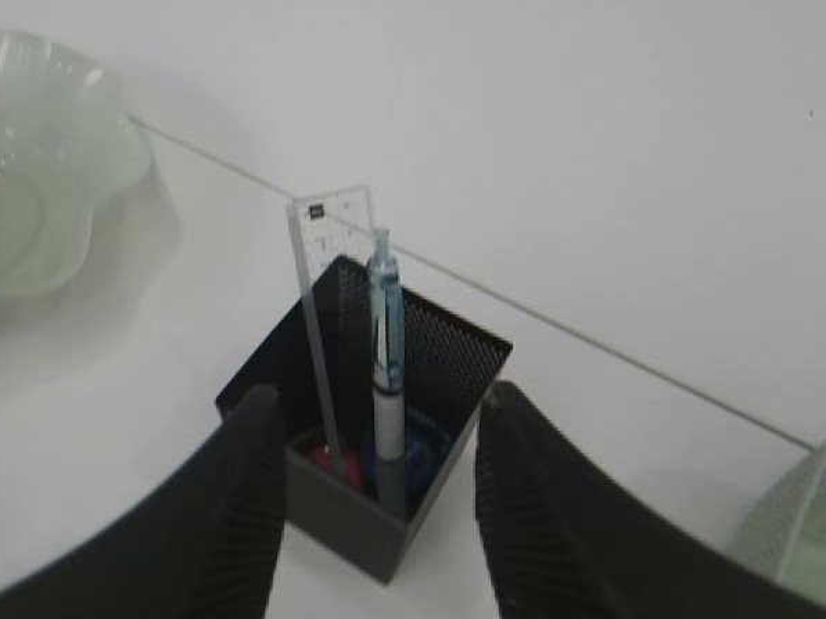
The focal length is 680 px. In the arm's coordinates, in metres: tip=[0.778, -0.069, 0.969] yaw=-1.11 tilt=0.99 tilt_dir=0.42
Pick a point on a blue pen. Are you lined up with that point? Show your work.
Blue pen: at (385, 356)
Spot straight below the gripper: (349, 539)
Offset right in the image ≈ 0.011 m
Offset up in the image ≈ 0.056 m
Image right, in the arm's axes = (cos(yaw), sin(yaw)) = (cos(-1.11), sin(-1.11)) = (0.445, -0.896)
Image up, in the arm's axes = (-sin(yaw), cos(yaw)) = (0.896, 0.445)
Move = offset right × image right + offset up × image up = 0.011 × (0.445, -0.896) + 0.056 × (0.896, 0.445) = (0.055, 0.015) m
Goal = tip + move = (0.778, -0.069) + (0.055, 0.015) = (0.833, -0.054) m
Distance to move = √(0.055² + 0.015²) = 0.057 m
Lined up (within 0.02 m)? 0.057 ≥ 0.02, so no
